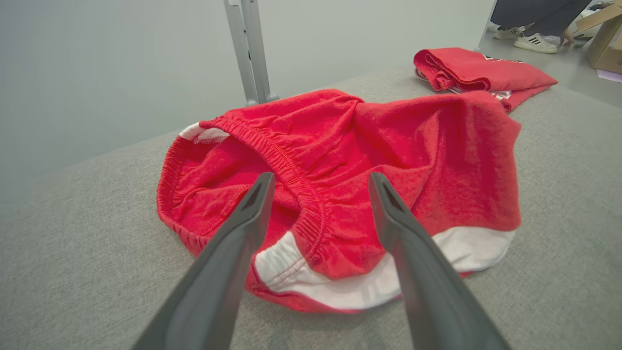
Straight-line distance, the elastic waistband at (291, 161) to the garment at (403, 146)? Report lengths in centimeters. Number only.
8

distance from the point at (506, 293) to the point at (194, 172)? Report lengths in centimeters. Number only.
26

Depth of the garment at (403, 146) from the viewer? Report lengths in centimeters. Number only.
17

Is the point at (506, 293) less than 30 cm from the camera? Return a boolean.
True

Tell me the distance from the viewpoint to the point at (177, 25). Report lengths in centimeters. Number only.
48

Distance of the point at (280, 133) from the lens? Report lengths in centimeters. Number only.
21

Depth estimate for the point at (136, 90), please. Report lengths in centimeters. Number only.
51

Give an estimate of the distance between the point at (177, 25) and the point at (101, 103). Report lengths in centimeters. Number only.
23

